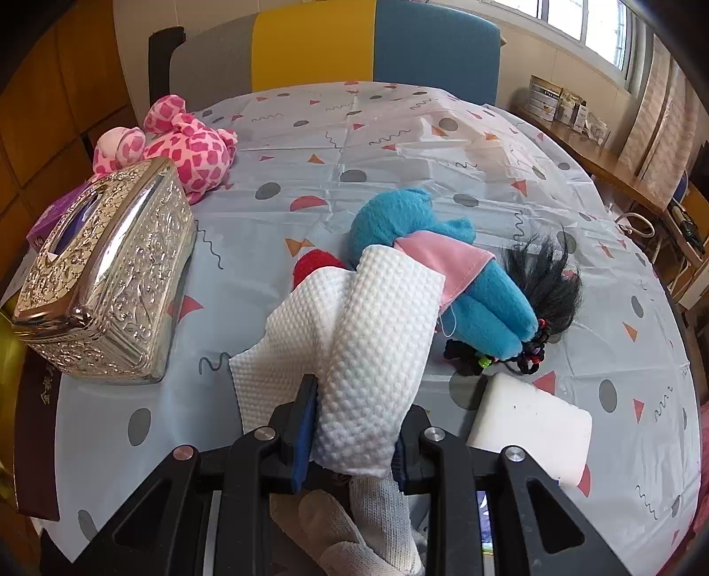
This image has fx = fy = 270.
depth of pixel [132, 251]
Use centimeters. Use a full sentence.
Pixel [132, 251] has a depth from the camera of 12.7 cm.
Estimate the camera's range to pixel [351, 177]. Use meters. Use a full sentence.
In camera coordinates, pixel [351, 177] has a depth of 0.291 m.
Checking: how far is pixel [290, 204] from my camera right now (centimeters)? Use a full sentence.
The camera sees pixel [290, 204] at a depth of 26.6 cm.
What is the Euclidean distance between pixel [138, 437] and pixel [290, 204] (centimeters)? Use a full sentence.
Going straight from pixel [138, 437] to pixel [290, 204] covers 25.6 cm.
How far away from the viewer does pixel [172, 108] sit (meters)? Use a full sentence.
Seen from the camera, pixel [172, 108] lies at a depth of 0.189 m.
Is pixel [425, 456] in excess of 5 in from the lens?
Nope
